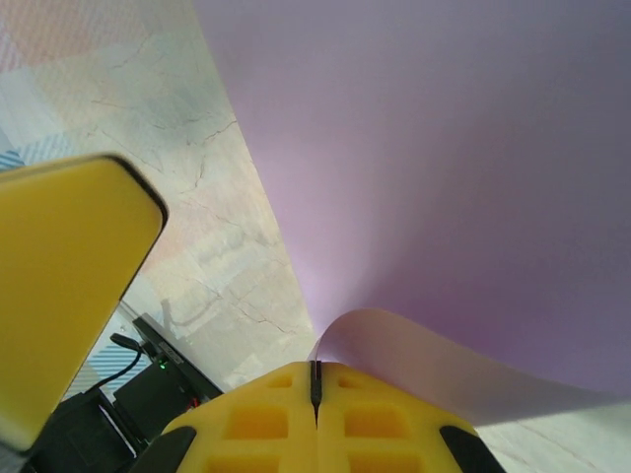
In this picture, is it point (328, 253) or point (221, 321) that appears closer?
point (328, 253)

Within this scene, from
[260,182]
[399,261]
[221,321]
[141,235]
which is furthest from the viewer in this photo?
[221,321]

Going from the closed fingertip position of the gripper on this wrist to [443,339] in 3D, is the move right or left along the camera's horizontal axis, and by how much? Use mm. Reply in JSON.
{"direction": "right", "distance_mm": 29}

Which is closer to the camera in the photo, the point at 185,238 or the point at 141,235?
the point at 141,235

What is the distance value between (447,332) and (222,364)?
0.717 ft

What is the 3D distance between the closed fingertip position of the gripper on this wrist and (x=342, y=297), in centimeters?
2.8

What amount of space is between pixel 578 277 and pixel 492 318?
0.067 ft

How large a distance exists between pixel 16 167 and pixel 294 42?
535 millimetres

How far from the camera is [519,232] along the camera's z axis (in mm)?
64

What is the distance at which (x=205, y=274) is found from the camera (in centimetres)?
19.4

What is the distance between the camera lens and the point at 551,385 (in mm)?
76

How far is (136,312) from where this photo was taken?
1.505 ft

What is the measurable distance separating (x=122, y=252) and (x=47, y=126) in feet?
0.894

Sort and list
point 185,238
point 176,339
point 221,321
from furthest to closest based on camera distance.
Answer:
point 176,339 → point 221,321 → point 185,238

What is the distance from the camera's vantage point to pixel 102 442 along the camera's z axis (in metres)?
0.334

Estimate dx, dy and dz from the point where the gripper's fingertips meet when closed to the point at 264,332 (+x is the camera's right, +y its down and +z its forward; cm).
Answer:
(-2.3, 0.8, 8.4)

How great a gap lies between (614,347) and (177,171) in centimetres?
14.1

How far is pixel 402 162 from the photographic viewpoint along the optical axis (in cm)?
7.3

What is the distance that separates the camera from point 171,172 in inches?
6.13

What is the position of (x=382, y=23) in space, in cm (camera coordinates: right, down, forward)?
(1.1, -3.4, 6.1)

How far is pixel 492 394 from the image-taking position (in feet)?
0.279

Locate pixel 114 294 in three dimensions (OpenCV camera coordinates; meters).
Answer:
(-0.031, 0.009, 0.061)

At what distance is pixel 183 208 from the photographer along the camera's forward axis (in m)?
0.167

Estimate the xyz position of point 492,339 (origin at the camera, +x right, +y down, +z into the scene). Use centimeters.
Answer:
(3.8, 2.1, 8.0)

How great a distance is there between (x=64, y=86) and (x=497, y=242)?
0.217 metres

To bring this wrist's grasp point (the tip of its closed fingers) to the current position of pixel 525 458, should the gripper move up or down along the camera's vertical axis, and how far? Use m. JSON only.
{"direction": "down", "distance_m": 0.019}

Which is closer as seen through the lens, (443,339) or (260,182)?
(443,339)
